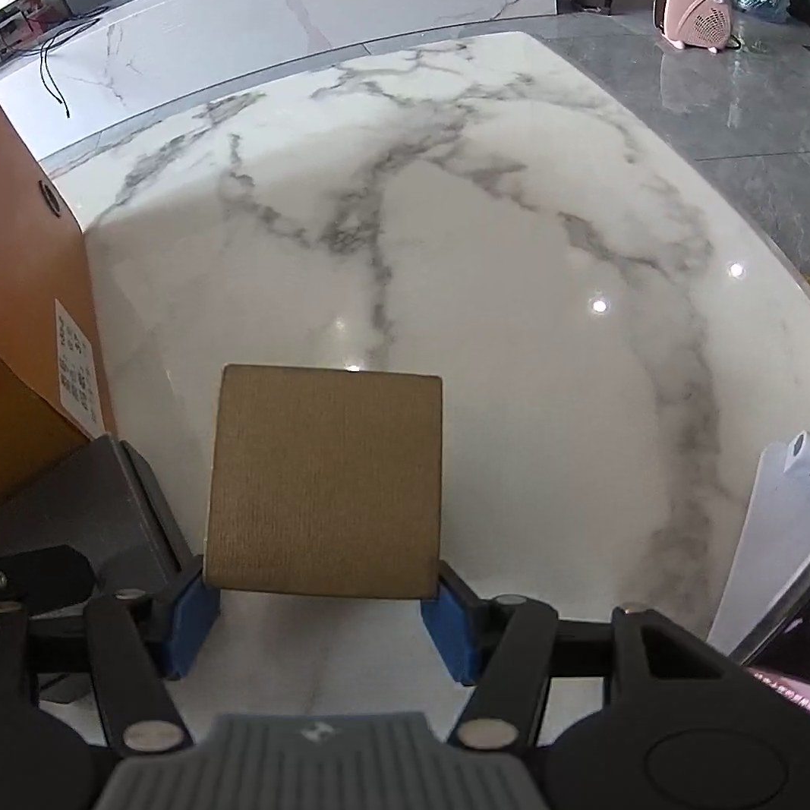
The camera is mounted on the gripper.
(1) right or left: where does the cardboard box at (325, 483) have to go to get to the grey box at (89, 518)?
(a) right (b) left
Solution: (b) left
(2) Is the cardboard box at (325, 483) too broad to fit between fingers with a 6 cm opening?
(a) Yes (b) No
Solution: (b) No
